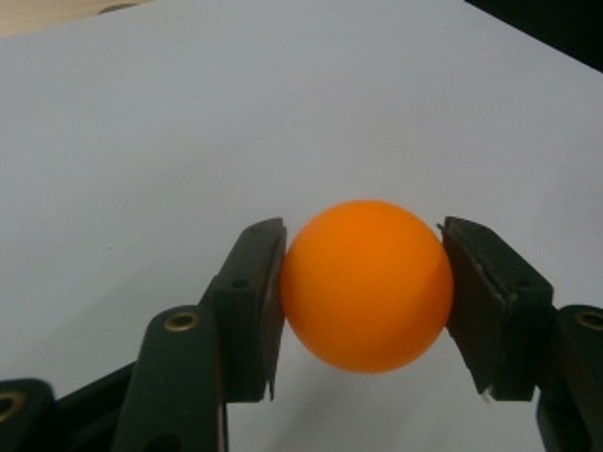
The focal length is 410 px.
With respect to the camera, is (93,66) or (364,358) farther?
(93,66)

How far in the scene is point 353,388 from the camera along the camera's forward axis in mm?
150

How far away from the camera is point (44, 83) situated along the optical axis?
22.4 cm

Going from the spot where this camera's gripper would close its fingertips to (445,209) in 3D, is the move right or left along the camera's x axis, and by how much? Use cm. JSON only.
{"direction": "right", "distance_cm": 5.9}

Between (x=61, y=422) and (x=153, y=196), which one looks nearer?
(x=61, y=422)

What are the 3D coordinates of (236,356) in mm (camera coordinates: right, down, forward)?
(-12, 24, 74)

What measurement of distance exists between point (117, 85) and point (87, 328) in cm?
14.2

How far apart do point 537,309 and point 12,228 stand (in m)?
0.189

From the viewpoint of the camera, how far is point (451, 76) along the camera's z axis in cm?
28.9

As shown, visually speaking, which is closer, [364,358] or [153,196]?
[364,358]

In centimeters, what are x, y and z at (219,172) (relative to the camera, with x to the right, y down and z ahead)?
(-4.0, -2.6, 20.4)

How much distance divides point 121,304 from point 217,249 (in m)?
0.042

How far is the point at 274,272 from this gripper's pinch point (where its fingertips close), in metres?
0.034

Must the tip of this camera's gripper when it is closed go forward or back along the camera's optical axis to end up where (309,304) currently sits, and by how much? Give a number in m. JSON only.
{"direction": "back", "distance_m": 0.032}

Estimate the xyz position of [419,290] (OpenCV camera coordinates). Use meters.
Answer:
(0.022, 0.012, 0.075)

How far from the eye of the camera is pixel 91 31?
257 millimetres

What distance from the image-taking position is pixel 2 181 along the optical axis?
0.184 metres

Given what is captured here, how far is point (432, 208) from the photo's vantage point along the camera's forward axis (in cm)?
20.9

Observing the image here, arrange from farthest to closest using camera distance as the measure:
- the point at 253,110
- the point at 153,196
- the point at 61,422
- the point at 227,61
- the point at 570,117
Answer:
1. the point at 570,117
2. the point at 227,61
3. the point at 253,110
4. the point at 153,196
5. the point at 61,422

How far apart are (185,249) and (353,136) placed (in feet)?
0.379

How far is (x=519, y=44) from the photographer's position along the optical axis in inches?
13.22

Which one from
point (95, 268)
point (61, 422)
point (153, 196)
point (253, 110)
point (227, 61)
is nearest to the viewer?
point (61, 422)

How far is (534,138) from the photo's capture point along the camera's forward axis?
0.848 feet

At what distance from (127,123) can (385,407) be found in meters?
0.183

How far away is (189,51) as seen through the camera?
26.0cm

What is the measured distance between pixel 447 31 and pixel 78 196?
30.2 centimetres

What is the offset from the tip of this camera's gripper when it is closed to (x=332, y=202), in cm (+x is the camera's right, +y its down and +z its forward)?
(0.0, -1.9, 9.0)
